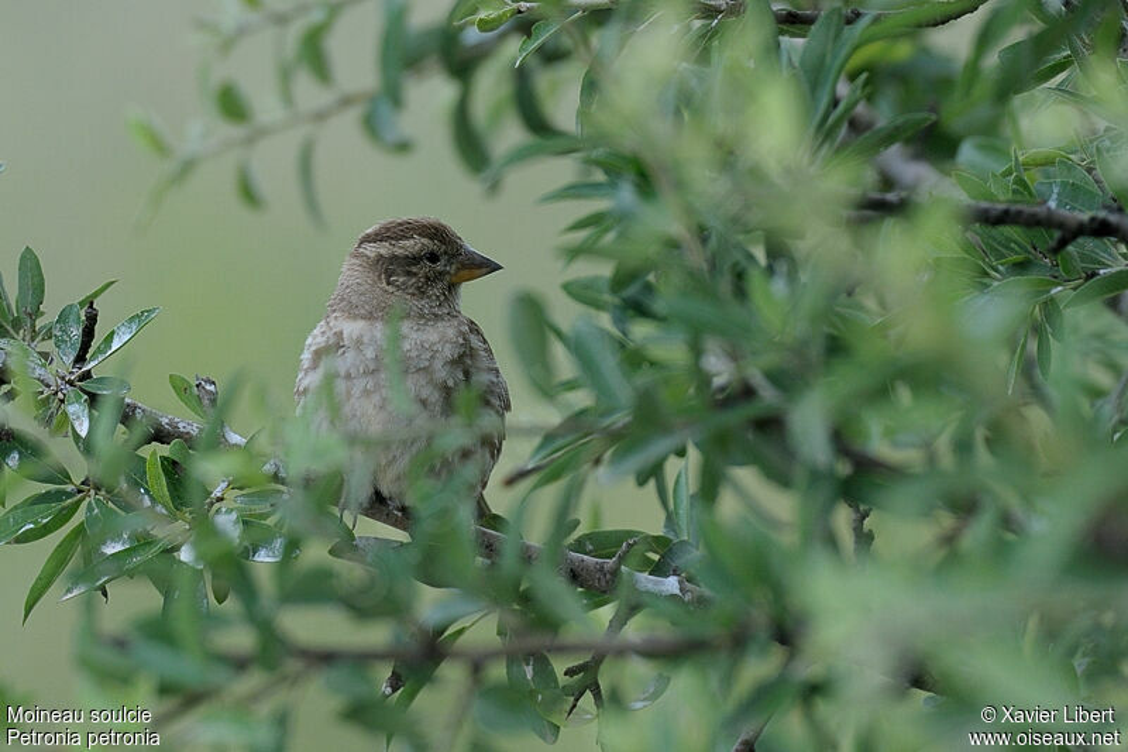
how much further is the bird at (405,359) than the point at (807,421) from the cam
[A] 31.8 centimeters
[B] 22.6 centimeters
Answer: A
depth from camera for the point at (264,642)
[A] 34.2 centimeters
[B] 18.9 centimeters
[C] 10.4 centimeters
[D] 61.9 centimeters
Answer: A
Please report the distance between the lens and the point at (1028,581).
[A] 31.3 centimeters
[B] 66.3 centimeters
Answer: A
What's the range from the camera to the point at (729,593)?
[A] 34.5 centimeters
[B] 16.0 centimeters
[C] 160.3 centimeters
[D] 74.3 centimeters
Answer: A
